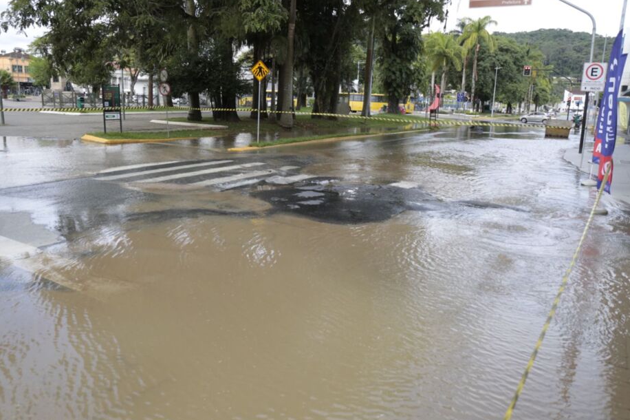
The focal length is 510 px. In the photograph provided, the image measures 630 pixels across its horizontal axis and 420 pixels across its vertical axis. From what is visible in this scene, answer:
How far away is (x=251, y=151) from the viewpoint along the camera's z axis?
1826 centimetres

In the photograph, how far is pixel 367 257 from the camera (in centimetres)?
683

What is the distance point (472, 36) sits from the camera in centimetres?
6727

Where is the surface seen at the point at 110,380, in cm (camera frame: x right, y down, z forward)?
(-151, 125, 381)

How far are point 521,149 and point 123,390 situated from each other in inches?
896

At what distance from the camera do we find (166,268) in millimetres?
6160

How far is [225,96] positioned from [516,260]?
24.5 meters

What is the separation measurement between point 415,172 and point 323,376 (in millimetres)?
11080

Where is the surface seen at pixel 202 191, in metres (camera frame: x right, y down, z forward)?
(-2.32, -0.38, 10.59)

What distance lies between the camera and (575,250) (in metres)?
7.44

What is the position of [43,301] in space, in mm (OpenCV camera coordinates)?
(-2685, 909, 5136)

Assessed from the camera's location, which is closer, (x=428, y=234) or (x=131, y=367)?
(x=131, y=367)

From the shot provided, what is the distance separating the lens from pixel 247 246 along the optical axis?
7060 mm

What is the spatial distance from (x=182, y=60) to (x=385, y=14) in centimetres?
1188

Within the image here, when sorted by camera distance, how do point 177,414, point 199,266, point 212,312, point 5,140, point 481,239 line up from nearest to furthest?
point 177,414 < point 212,312 < point 199,266 < point 481,239 < point 5,140

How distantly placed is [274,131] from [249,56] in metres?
18.3

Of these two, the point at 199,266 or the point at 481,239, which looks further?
the point at 481,239

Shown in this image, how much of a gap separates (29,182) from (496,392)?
10321 mm

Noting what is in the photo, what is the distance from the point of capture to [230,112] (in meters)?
29.5

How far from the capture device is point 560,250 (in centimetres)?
737

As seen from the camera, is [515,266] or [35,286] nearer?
[35,286]

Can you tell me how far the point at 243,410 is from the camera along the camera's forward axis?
3486mm

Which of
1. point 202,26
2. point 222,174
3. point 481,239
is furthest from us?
point 202,26
